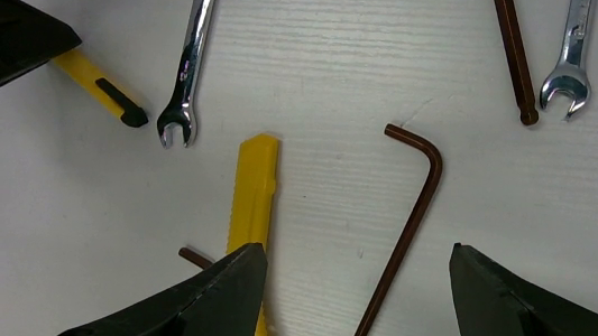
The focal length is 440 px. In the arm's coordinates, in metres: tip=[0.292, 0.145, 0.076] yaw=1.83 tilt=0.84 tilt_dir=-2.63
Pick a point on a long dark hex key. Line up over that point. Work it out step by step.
Long dark hex key: at (393, 131)
Where the gripper would land: (399, 227)
Offset right in the image ~ -0.001 m
Offset up in the image ~ 0.047 m
Image right, in the arm's axes = (cos(yaw), sin(yaw)) = (cos(1.83), sin(1.83)) = (-0.256, 0.967)
Image up, in the arm's axes = (-sin(yaw), cos(yaw)) = (-0.967, -0.256)
Move = offset right * image right + offset up * image up = -0.001 * (-0.256, 0.967) + 0.047 * (-0.967, -0.256) = (-0.045, -0.013) m
New position = tip + move = (0.292, 0.145) + (-0.045, -0.013) = (0.247, 0.132) m
Length of the move = sqrt((-0.045)**2 + (-0.013)**2) = 0.047 m
Already lined up (within 0.02 m)? 0.047 >= 0.02, so no
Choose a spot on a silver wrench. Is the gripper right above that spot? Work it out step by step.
Silver wrench: at (567, 81)
Where the gripper would land: (399, 227)
Offset right in the image ~ 0.076 m
Offset up in the image ~ 0.066 m
Image right, in the arm's axes = (cos(yaw), sin(yaw)) = (cos(1.83), sin(1.83)) = (-0.256, 0.967)
Image up, in the arm's axes = (-sin(yaw), cos(yaw)) = (-0.967, -0.256)
Move = offset right * image right + offset up * image up = 0.076 * (-0.256, 0.967) + 0.066 * (-0.967, -0.256) = (-0.083, 0.057) m
New position = tip + move = (0.292, 0.145) + (-0.083, 0.057) = (0.209, 0.202) m
Length of the move = sqrt((-0.083)**2 + 0.057**2) = 0.101 m
Lined up (within 0.02 m)? 0.101 >= 0.02, so no
